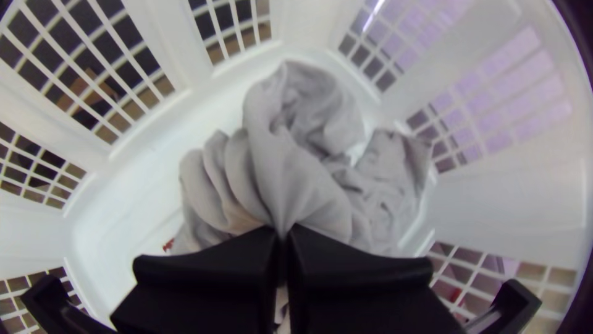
Q1. What's the as-the-crow-flies distance from the surface at (x=221, y=83) to the surface at (x=252, y=15)?
A1. ~3.4 inches

Q2. Given the surface at (x=398, y=55) and the surface at (x=221, y=83), return the one farther from the camera.
A2. the surface at (x=221, y=83)

Q3. Check: the surface at (x=278, y=36) nearer than 5 inches to camera? (yes/no)
A3. no

Q4. Depth to the surface at (x=252, y=15), please.
A4. ~7.1 inches

